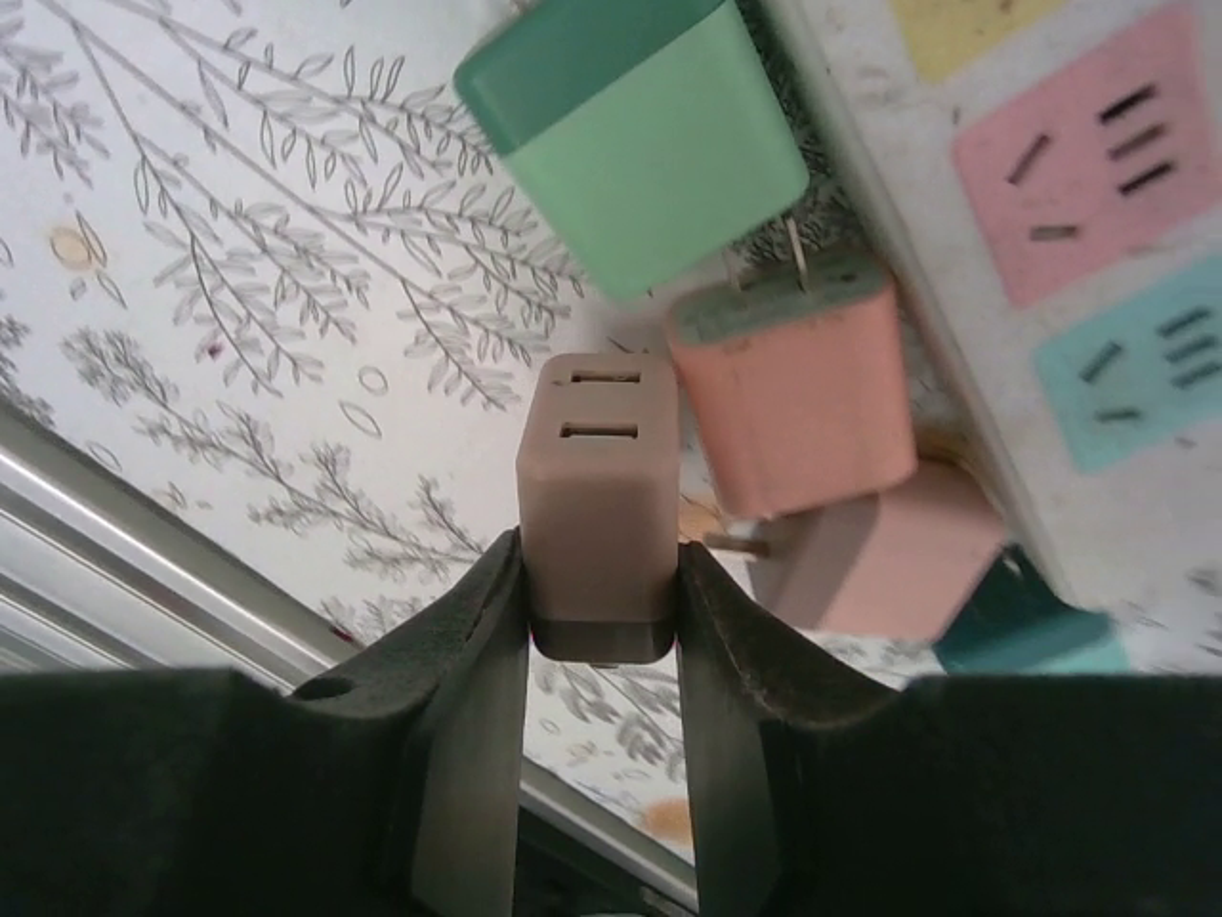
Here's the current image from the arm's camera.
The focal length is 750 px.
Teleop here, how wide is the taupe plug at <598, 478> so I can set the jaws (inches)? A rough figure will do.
1 inch
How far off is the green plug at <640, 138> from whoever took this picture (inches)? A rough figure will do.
4 inches
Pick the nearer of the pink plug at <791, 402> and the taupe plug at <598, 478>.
the taupe plug
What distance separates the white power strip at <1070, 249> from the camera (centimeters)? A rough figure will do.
12 centimeters
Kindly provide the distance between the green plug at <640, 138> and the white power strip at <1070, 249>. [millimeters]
72 millimeters
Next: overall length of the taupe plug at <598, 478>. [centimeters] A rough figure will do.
6 centimeters
